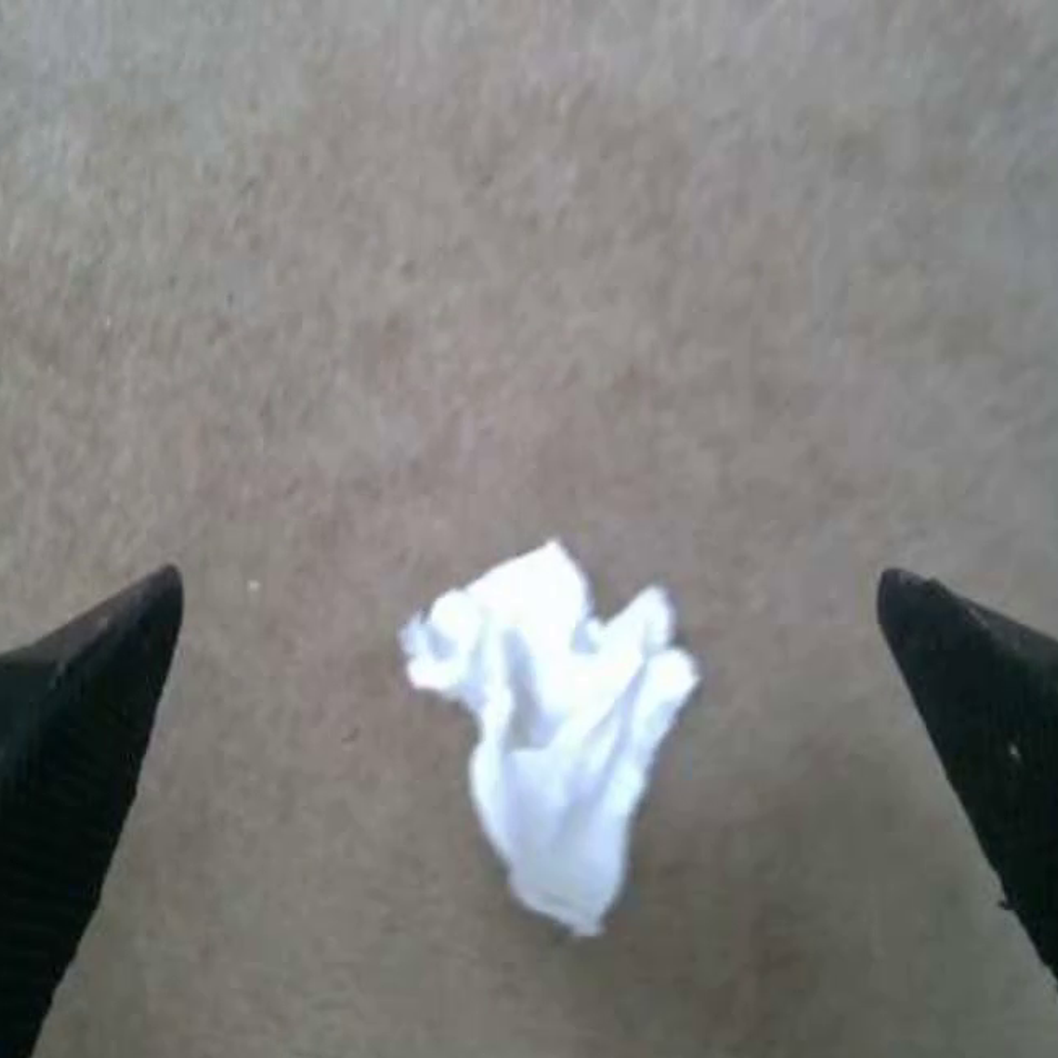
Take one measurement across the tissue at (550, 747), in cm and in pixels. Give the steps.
Real span ≈ 8.0 cm
Opposite edges: (469, 787), (699, 676)
Span in pixels = √((699 - 469)² + (787 - 676)²) = 255 px
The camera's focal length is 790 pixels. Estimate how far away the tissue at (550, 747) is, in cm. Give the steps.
Depth = focal length · real span / span in pixels = 790 · 8.0 / 255 = 24.8 cm
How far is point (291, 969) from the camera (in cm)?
23.4
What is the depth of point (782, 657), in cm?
26.2
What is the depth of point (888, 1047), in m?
0.221
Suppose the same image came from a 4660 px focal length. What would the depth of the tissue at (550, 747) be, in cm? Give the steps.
Depth = focal length · real span / span in pixels = 4660 · 8.0 / 255 = 146.2 cm
